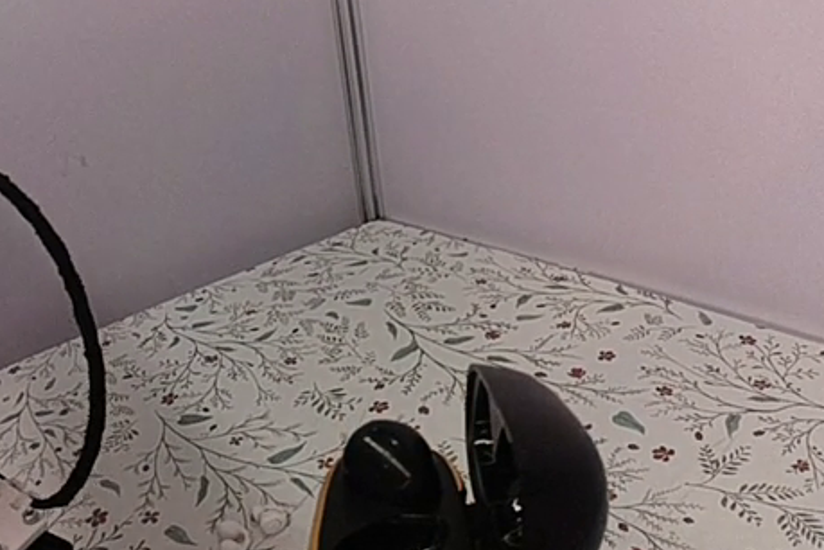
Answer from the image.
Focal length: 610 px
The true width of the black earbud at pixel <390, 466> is 1.5 cm.
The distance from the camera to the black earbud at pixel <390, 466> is 9.1 cm.
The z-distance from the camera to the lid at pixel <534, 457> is 8.3 cm.
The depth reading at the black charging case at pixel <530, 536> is 7.6 cm.
